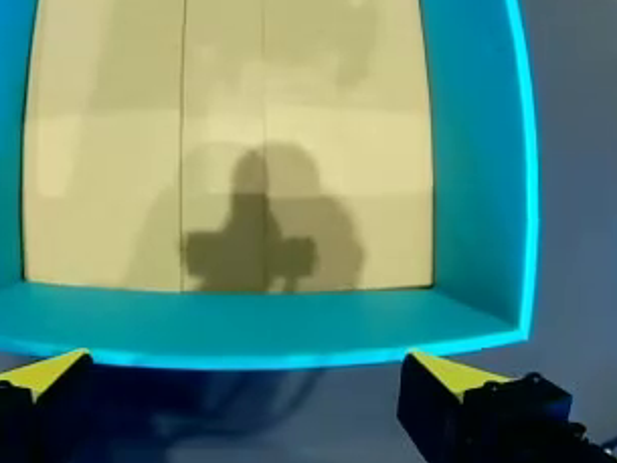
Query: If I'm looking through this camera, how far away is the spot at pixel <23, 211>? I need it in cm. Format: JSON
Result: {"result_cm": 31}
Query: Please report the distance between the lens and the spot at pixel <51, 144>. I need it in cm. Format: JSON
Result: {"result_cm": 31}
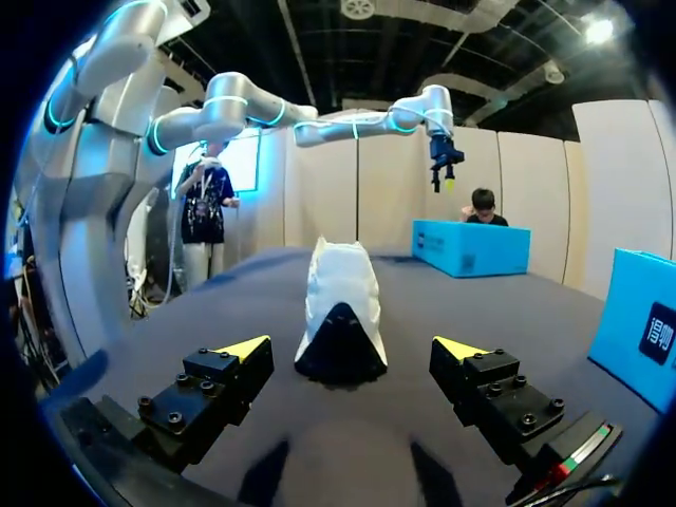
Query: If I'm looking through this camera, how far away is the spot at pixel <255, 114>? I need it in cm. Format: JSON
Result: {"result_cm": 51}
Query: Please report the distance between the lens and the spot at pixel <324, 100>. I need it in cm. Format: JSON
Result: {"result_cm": 393}
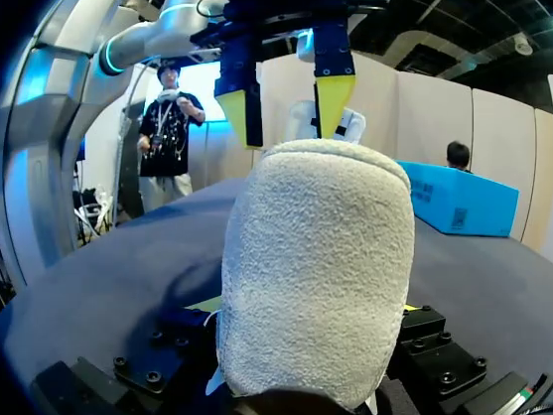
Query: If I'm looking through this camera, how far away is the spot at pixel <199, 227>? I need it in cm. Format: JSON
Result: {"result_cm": 33}
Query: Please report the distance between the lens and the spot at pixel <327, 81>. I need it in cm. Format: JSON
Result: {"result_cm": 9}
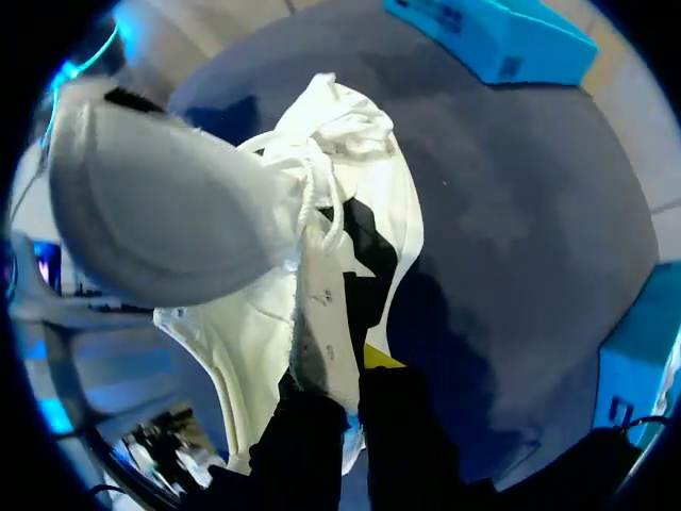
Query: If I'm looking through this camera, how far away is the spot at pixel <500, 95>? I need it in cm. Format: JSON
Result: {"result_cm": 20}
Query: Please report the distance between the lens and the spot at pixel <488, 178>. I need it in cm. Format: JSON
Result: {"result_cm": 20}
